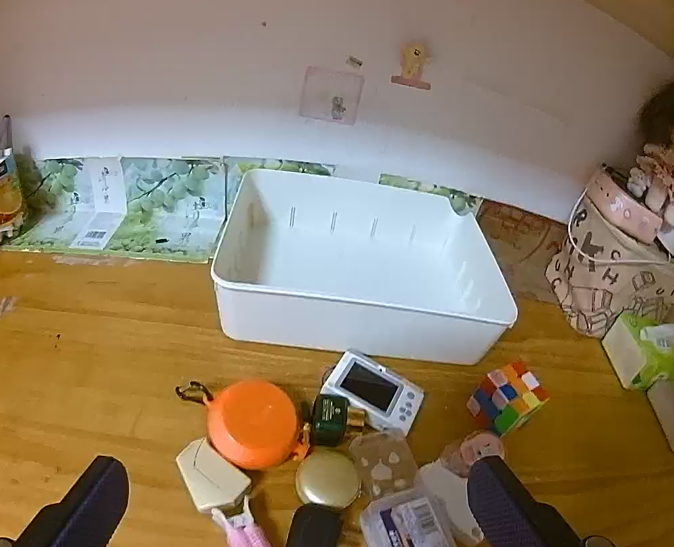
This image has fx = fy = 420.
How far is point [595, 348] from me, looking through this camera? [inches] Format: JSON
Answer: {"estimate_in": 21}
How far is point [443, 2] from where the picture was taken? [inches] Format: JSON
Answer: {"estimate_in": 16}
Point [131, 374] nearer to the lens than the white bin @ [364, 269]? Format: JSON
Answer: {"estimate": true}
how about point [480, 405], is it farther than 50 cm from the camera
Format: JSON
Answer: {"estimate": false}
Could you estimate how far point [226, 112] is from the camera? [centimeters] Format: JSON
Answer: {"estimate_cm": 49}
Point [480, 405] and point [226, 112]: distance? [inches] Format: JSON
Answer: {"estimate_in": 18}
